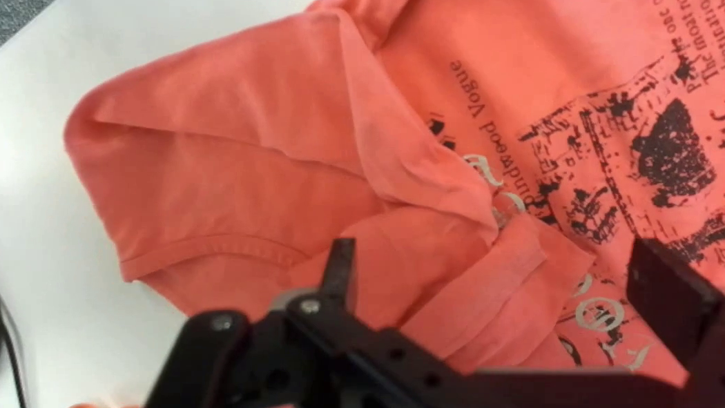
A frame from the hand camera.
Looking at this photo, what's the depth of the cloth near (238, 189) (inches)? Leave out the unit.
12.0
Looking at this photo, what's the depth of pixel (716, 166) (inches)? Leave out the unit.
9.9
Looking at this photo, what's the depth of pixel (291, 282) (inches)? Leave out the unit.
12.3
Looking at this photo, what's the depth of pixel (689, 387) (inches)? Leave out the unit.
3.1
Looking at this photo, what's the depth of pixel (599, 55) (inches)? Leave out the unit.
9.4
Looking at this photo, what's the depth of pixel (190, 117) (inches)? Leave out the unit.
11.6
